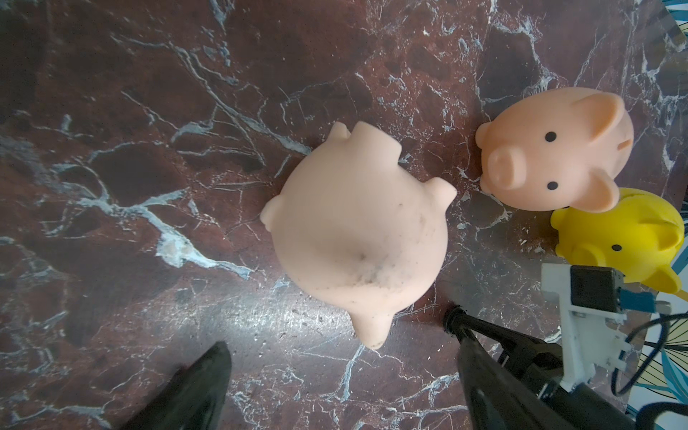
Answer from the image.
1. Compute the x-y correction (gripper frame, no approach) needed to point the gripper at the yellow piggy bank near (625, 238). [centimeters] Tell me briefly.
You'd move 31.2 centimeters right and 5.4 centimeters down.
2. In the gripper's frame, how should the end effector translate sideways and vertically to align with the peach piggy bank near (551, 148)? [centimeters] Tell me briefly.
Go 16.5 centimeters right and 4.6 centimeters up.
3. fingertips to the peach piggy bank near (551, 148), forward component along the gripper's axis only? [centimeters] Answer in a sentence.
The axial distance from the jaws to the peach piggy bank near (551, 148) is 12.9 centimeters.
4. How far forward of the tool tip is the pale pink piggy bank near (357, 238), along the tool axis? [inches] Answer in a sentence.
Moving straight along its axis, the tool tip reaches the level of the pale pink piggy bank near (357, 238) after 1.5 inches.
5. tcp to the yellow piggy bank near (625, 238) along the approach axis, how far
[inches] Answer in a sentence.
The approach depth from the fingertips to the yellow piggy bank near (625, 238) is about 6.4 inches.
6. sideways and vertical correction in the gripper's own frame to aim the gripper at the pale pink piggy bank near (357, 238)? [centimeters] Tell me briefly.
You'd move 0.7 centimeters right and 2.5 centimeters up.
